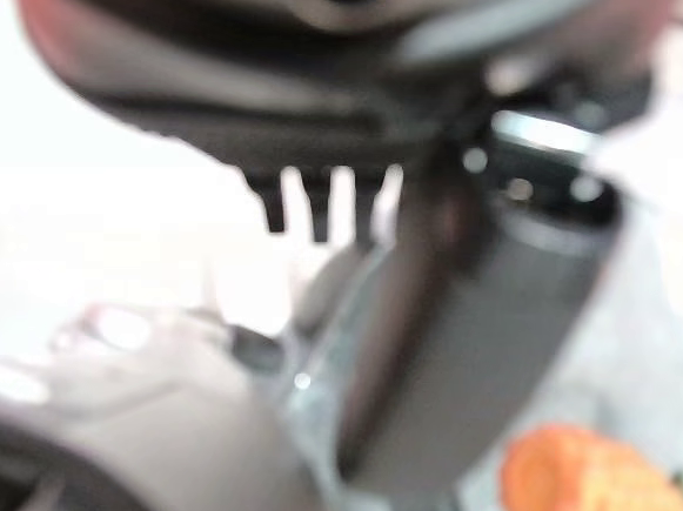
The spot at pixel (198, 506) sits 76 mm from the camera.
The spot at pixel (342, 472) appears at a camera distance of 90 mm.
The photo places the spot at pixel (426, 249) at a depth of 55 mm.
In the comparison between the spot at pixel (466, 439) and the spot at pixel (92, 40), the closer to the camera is the spot at pixel (92, 40).
The Euclidean distance from the spot at pixel (466, 439) to the spot at pixel (198, 506) measures 60 mm.
